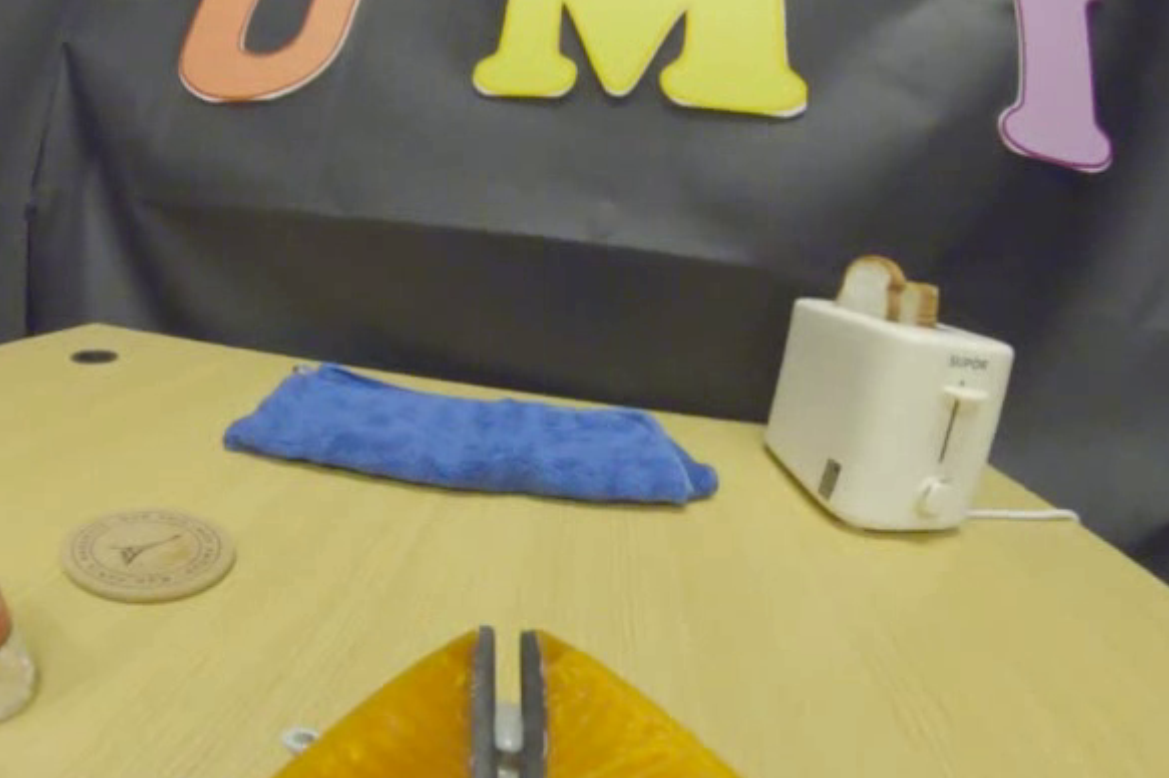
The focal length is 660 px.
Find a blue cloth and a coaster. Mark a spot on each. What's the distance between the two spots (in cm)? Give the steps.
Blue cloth: pixel (472, 438), depth ≈ 47.8 cm
Coaster: pixel (149, 554), depth ≈ 28.5 cm
Offset across the image ≈ 16.3 cm
Depth offset = 47.8 − 28.5 = 19.3 cm
Distance = √(offset across the image² + depth offset²) = √(16.3² + 19.3²) = 25.3 cm
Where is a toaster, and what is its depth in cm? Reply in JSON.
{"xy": [885, 408], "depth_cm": 40.2}
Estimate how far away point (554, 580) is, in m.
0.33
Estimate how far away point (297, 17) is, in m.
0.75
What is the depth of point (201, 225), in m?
0.86
